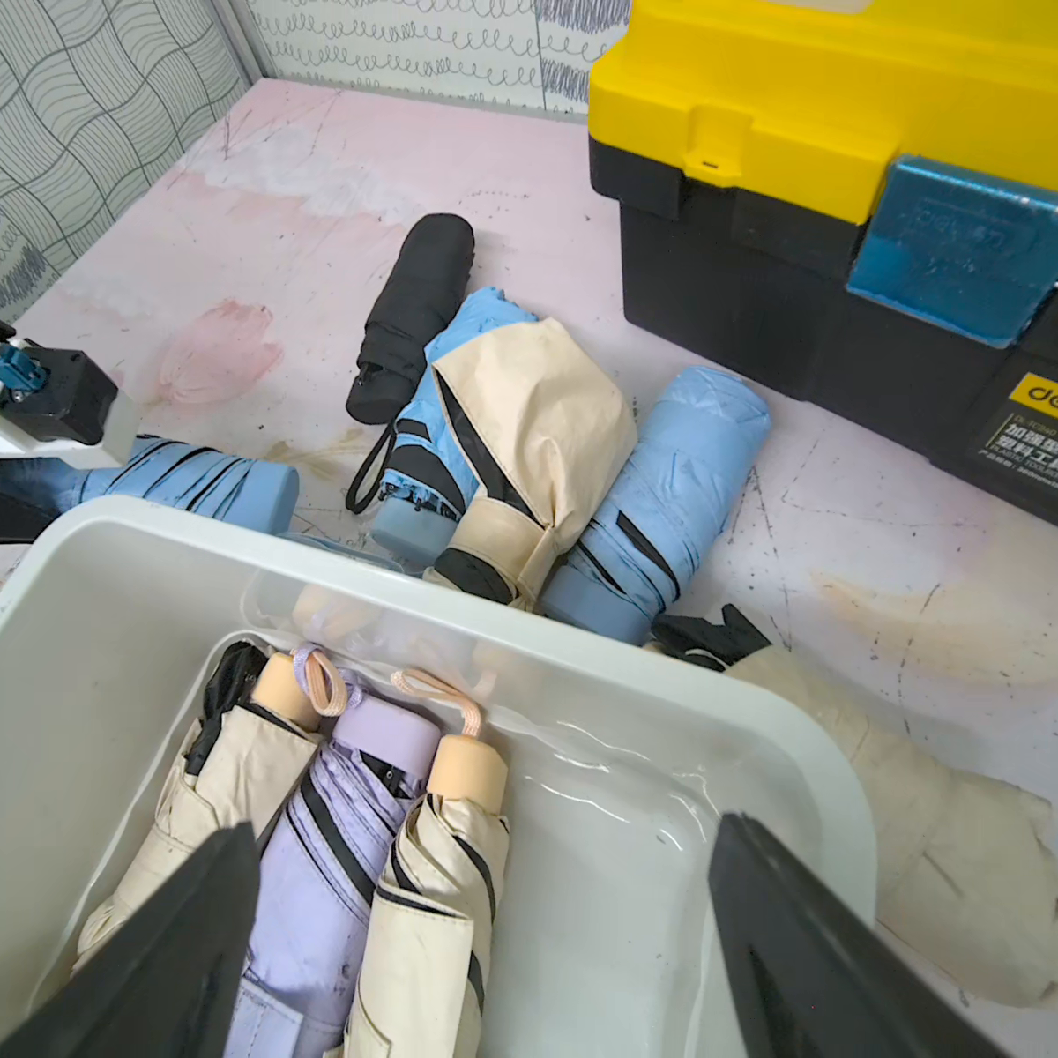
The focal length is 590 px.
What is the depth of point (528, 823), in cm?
28.5
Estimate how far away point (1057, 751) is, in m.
0.257
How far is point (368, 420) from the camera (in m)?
0.410
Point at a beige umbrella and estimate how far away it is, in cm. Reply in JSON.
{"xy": [418, 1004], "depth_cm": 20.5}
